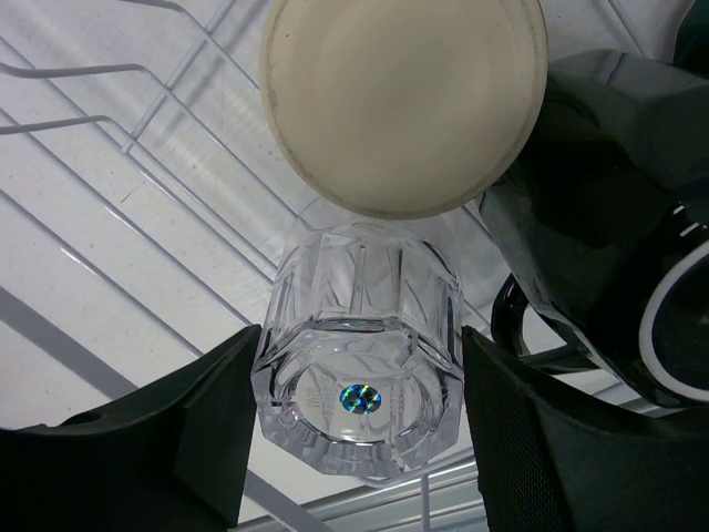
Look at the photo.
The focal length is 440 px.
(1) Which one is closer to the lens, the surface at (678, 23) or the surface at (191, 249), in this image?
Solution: the surface at (678, 23)
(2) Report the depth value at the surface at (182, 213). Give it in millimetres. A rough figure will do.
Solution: 249 millimeters
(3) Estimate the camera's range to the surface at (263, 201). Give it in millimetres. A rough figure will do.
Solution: 236 millimeters
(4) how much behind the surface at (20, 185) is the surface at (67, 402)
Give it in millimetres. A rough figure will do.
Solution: 106 millimeters
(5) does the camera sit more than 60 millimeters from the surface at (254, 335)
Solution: yes
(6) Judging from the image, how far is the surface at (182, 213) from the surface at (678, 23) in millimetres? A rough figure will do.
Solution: 247 millimeters
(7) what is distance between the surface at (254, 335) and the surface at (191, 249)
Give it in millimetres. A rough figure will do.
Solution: 141 millimeters
